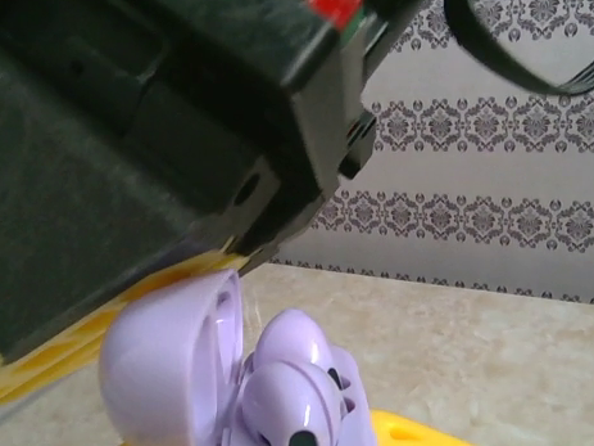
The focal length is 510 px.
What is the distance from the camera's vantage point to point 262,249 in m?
0.105

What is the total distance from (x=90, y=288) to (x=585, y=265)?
2.353 feet

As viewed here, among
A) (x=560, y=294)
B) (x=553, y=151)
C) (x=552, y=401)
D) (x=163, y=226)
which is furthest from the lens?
(x=560, y=294)

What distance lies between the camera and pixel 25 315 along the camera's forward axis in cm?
6.6

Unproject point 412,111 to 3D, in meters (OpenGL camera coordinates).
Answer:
(0.157, 0.152, -0.698)

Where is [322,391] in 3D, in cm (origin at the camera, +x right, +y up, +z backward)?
(0.3, -2.1, -6.2)

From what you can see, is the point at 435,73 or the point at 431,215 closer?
the point at 435,73

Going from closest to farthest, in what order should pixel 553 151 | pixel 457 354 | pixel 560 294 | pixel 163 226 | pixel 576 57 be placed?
pixel 163 226
pixel 457 354
pixel 576 57
pixel 553 151
pixel 560 294

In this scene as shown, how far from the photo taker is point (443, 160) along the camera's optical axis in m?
0.700

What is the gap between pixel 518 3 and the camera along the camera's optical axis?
0.591 metres

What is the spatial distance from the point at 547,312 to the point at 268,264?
16.40 inches

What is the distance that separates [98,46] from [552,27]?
63.2cm

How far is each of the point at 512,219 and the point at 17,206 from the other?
69.7cm

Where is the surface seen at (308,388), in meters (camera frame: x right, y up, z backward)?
(0.001, -0.020, -0.061)

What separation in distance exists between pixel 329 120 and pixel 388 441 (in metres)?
0.046

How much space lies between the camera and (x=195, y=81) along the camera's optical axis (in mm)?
72

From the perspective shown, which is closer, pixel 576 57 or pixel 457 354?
pixel 457 354

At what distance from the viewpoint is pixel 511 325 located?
582mm

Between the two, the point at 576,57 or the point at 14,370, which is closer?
the point at 14,370

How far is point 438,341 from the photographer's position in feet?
1.874

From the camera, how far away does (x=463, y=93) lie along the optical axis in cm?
65.7

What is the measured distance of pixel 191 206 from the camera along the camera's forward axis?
6.7cm
